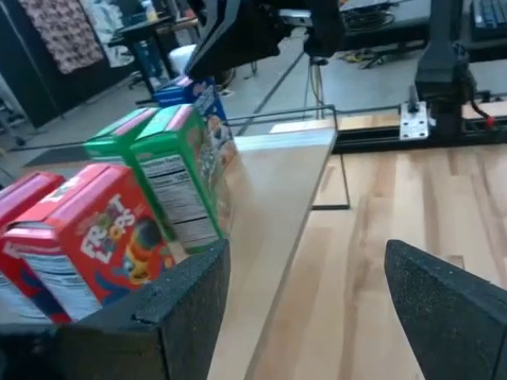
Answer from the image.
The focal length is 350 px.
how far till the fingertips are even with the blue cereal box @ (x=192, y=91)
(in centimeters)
roughly 32.4 cm
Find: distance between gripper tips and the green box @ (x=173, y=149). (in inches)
roughly 8.1 in
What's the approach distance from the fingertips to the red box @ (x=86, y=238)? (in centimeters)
roughly 8.3 cm
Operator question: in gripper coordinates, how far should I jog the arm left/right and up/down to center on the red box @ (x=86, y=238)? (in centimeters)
left: 12.3 cm, down: 3.8 cm
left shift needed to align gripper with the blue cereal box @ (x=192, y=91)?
yes
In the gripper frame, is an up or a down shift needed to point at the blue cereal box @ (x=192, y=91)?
up
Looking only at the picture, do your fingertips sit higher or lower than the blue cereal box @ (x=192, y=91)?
lower
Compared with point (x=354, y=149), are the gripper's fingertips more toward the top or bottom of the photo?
bottom
